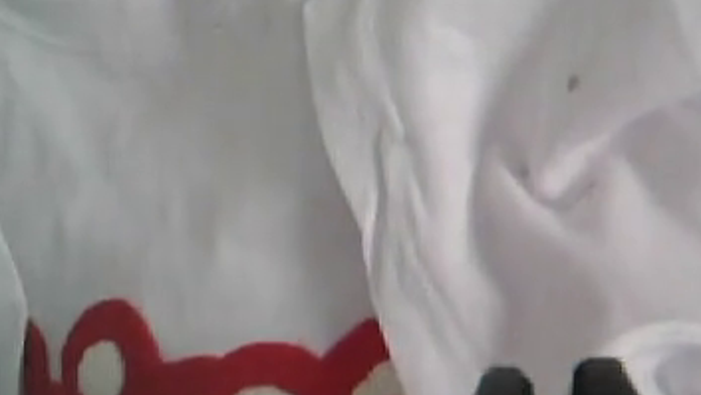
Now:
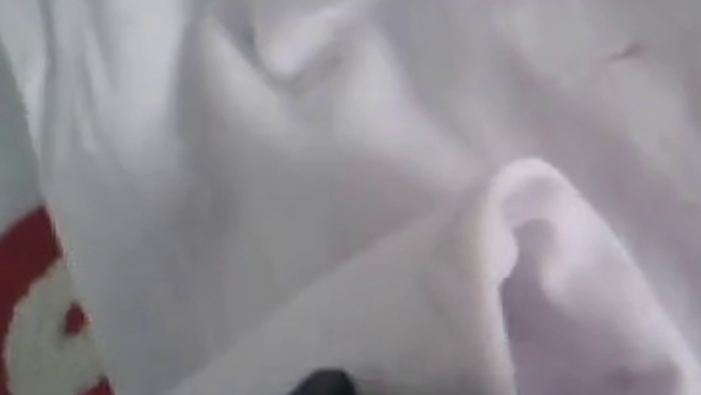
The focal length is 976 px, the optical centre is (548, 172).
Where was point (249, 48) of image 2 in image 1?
[525, 180]
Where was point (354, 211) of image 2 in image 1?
[621, 292]
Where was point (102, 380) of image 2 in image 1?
out of view
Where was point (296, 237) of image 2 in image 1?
[575, 318]
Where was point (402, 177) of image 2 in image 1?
[657, 262]
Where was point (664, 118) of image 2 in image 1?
out of view
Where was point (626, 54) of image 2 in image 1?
out of view
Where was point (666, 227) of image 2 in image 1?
out of view
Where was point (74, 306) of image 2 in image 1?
out of view
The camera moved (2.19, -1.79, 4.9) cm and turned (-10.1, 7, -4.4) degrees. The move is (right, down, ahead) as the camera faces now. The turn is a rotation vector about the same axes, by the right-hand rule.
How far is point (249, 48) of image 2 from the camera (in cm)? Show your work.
In image 1: (525, 180)
Lens distortion: small
Corrected for the turn = (525, 180) rotated by (10.1, -7, 4.4) degrees = (410, -1)
Parallax in x = 410 − 249 = 161 px
Pixels from centre = 410 − 548 = -138 px
Depth = (focal length × move right − pixels from centre × move ahead) ÷ parallax = (976 × 2.19 − (-138) × 4.9) ÷ 161 = (2137.44 − (-676.2)) ÷ 161 = 2813.64 ÷ 161 = 17.5 cm
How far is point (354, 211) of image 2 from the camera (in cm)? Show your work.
In image 1: (621, 292)
Lens distortion: small
Corrected for the turn = (621, 292) rotated by (10.1, -7, 4.4) degrees = (499, 120)
Parallax in x = 499 − 354 = 145 px
Pixels from centre = 499 − 548 = -49 px
Depth = (focal length × move right − pixels from centre × move ahead) ÷ parallax = (976 × 2.19 − (-49) × 4.9) ÷ 145 = (2137.44 − (-240.1)) ÷ 145 = 2377.54 ÷ 145 = 16.4 cm
